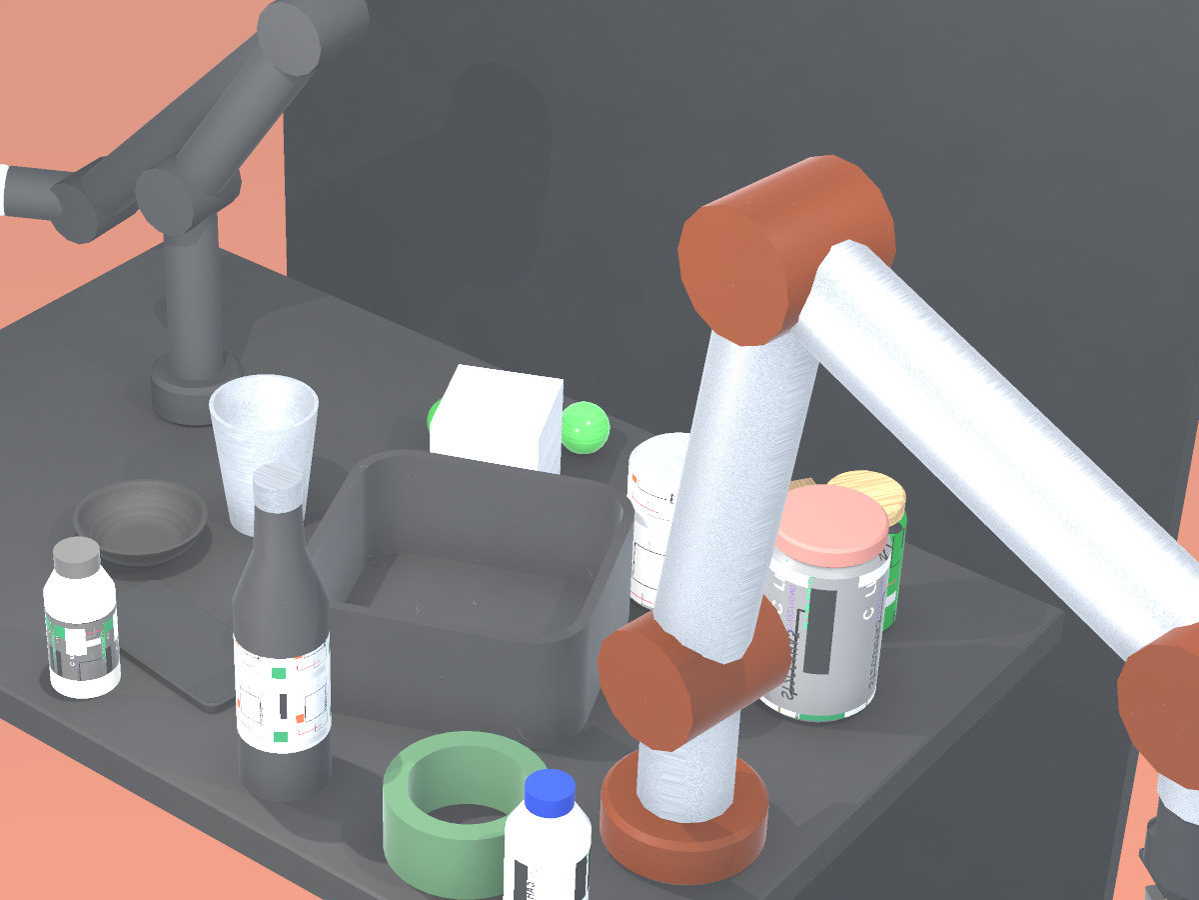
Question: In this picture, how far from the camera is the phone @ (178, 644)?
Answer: Looks like 1.98 metres.

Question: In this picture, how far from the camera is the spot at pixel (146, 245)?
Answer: Looks like 3.75 metres.

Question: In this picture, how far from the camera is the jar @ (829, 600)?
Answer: Looks like 1.89 metres.

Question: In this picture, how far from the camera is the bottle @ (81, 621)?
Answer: Looks like 1.91 metres.

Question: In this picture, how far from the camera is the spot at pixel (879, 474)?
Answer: Looks like 2.01 metres.

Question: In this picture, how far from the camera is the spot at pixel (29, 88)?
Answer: Looks like 4.11 metres.

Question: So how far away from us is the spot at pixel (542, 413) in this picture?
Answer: About 2.10 metres.

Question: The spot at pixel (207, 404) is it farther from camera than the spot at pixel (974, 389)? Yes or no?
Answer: Yes.

